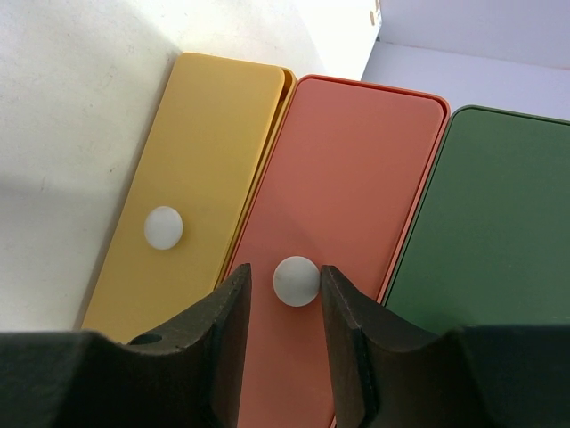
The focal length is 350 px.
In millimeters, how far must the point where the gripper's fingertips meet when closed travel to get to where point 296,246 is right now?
14

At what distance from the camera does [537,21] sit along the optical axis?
407mm

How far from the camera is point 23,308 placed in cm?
16.3

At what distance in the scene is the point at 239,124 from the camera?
0.17m

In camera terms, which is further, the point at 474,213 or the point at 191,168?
the point at 191,168

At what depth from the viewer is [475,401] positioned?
0.03m

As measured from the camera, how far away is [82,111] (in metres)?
0.16

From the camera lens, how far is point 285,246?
15.8 centimetres

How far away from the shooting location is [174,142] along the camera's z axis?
0.18 metres

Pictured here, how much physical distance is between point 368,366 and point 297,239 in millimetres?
98

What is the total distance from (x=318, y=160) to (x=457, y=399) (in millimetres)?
135

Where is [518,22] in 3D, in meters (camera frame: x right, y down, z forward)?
(0.277, -0.233, 0.418)

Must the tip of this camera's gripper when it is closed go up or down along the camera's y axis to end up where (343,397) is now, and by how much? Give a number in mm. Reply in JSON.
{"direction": "down", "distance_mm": 24}

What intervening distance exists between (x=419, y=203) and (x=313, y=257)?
0.05 meters

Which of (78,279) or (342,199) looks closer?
(342,199)

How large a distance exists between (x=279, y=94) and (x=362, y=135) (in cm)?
4.6

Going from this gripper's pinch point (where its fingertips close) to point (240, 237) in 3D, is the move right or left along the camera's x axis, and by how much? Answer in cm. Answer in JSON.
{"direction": "left", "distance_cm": 2.2}

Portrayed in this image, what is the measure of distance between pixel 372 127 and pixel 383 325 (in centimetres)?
10.4

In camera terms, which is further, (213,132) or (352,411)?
(213,132)

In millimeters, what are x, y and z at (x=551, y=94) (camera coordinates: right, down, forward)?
(354, -165, 468)

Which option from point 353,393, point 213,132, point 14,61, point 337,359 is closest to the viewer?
point 353,393

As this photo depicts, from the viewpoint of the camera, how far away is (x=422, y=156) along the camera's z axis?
152mm

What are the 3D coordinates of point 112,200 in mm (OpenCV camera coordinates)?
(-95, -9, 188)

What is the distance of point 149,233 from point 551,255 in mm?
174

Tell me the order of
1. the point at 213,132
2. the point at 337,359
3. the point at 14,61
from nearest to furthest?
the point at 337,359 < the point at 14,61 < the point at 213,132

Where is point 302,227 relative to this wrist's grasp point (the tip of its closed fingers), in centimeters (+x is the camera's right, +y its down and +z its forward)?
(0.8, -1.8, 1.1)

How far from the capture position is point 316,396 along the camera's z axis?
0.484 ft
